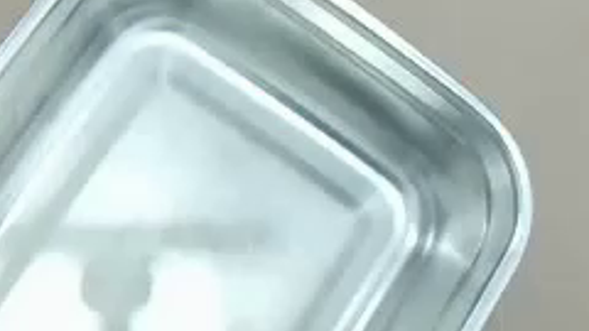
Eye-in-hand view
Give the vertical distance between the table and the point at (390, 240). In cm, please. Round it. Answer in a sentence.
Its height is 0 centimetres.
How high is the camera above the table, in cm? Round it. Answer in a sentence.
The camera is at 25 centimetres.
